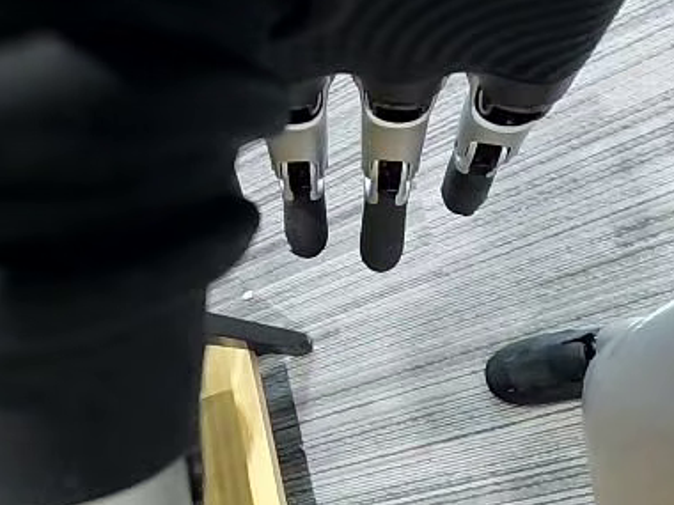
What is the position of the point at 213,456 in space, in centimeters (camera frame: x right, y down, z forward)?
(-12.7, 21.0, 53.7)

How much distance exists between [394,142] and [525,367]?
1.420 ft

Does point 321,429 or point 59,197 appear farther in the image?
point 321,429

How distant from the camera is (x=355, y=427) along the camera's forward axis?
1.956 feet

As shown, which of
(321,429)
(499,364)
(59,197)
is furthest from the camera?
(321,429)

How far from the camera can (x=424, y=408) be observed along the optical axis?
1.857 feet

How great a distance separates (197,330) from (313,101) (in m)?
0.063

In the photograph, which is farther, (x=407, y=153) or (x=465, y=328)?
(x=465, y=328)

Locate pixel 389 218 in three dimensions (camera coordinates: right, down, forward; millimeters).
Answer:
(16, -10, 169)

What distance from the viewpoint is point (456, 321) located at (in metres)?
0.570

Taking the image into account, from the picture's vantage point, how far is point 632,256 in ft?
1.681

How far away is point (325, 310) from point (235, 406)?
0.160 metres

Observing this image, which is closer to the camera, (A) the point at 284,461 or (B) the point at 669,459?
(B) the point at 669,459

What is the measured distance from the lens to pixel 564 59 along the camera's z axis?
0.086 metres

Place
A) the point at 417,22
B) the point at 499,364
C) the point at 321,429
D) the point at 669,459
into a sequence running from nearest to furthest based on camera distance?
the point at 417,22
the point at 669,459
the point at 499,364
the point at 321,429

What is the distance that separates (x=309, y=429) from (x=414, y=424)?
0.130 m

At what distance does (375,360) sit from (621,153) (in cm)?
33.6

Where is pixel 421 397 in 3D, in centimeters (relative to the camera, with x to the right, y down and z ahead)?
(9.1, 15.9, 57.0)

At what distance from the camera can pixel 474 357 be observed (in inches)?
21.83

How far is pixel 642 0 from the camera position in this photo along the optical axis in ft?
1.841

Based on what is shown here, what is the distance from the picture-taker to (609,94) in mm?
555

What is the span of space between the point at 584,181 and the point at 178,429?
0.563m

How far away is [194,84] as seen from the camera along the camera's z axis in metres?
0.047
